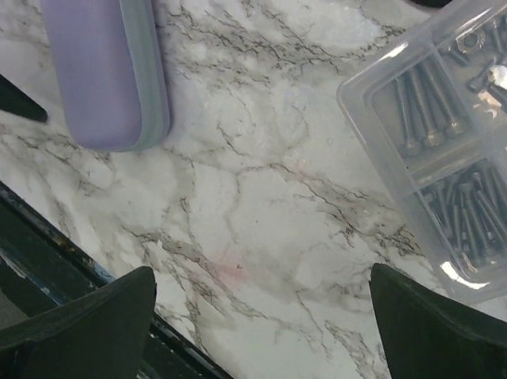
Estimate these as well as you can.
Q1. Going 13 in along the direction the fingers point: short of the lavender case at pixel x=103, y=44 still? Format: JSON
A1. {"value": false}

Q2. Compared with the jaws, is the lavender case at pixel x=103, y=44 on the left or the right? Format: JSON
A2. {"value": "left"}

